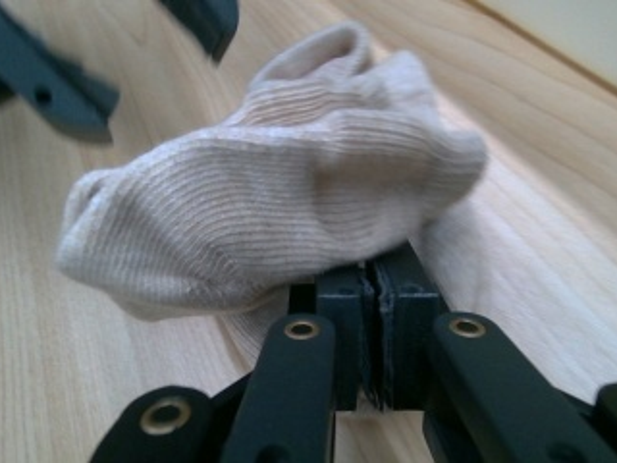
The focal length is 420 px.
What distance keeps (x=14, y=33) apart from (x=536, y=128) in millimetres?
144

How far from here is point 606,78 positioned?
0.448ft

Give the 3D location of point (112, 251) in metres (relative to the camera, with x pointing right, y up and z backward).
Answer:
(-0.032, -0.003, -0.070)

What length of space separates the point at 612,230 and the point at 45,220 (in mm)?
188

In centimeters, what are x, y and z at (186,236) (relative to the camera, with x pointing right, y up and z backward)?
(-2.0, -0.1, -7.0)

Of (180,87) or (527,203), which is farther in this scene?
(180,87)

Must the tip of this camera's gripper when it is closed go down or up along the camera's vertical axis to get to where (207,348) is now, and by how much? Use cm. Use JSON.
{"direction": "down", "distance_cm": 2.7}

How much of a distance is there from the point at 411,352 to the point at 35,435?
0.110m

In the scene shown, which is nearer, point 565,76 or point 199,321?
point 199,321

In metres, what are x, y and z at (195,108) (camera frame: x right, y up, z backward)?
(-0.046, 0.050, -0.173)

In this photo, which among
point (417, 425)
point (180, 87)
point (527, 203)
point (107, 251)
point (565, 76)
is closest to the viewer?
point (107, 251)

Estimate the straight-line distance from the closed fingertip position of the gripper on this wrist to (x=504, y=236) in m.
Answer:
0.046

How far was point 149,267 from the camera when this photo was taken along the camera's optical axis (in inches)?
2.85

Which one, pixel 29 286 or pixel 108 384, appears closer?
pixel 108 384

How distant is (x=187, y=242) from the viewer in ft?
0.231

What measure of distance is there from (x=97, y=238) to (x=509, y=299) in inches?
3.93

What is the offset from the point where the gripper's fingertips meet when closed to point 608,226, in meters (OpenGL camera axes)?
(0.073, 0.008, -0.004)

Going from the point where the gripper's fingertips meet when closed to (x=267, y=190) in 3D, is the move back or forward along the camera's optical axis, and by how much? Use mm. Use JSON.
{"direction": "back", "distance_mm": 40}

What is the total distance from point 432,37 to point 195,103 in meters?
0.101

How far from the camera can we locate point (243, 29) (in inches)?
7.68

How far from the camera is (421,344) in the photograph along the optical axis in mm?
69

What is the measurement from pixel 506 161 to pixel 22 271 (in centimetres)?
16.8

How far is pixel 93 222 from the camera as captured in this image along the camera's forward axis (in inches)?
2.67

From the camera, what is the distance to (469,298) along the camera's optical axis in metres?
0.104

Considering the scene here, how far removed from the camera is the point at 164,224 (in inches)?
2.71

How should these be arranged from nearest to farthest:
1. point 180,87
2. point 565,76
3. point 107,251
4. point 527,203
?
1. point 107,251
2. point 527,203
3. point 565,76
4. point 180,87

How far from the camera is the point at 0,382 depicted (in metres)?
0.127
